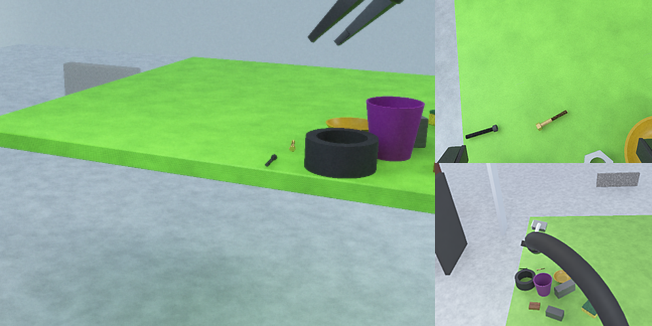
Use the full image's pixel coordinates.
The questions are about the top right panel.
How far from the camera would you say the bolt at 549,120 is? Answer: 29.3 cm.
